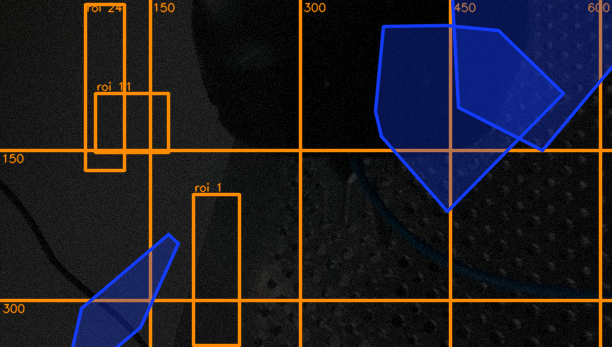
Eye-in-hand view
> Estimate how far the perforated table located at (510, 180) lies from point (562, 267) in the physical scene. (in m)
approx. 0.067 meters
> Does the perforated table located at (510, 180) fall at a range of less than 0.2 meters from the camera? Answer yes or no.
no
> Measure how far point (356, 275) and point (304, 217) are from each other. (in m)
approx. 0.059 meters
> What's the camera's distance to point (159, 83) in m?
approx. 0.442 meters
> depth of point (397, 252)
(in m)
approx. 0.314 meters
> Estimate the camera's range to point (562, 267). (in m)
approx. 0.288 meters
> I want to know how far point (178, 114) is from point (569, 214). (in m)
approx. 0.326 meters
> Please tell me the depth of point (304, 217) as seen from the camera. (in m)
approx. 0.339 meters
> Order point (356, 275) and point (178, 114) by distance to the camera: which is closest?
point (356, 275)
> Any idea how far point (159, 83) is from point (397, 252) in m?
approx. 0.282 meters
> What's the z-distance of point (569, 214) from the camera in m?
approx. 0.301 meters
